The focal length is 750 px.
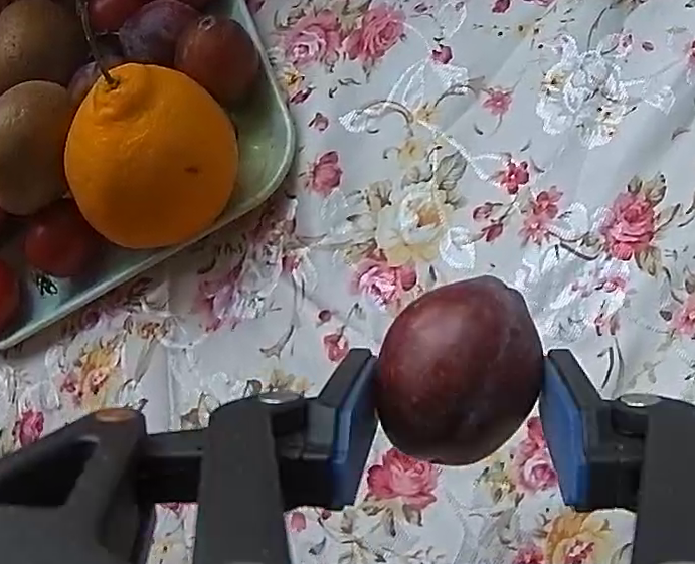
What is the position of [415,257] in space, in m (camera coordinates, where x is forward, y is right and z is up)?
(0.269, 0.024, 0.009)

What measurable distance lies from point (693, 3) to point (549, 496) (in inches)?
7.63

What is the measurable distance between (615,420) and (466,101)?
0.203 meters

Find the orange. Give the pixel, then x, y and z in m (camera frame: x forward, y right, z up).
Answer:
(151, 159), at (0.250, -0.068, 0.040)

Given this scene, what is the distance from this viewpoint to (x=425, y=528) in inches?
9.53

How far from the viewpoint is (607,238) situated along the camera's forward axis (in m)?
0.246

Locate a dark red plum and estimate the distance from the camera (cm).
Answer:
(456, 368), 12.0 cm

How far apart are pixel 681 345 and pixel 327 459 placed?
0.565ft

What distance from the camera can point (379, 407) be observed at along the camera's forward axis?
12.7cm

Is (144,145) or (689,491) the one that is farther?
(144,145)

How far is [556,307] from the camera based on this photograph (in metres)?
0.246

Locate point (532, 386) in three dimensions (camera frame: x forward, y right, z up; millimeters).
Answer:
(126, 31, -18)

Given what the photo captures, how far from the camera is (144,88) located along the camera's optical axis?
0.250 meters

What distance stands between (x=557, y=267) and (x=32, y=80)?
23.5 cm

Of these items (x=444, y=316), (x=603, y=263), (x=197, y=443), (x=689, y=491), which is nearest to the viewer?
(x=689, y=491)

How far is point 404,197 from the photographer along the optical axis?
27.5cm

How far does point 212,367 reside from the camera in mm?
285

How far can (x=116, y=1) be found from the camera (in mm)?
322

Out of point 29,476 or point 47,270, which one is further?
point 47,270
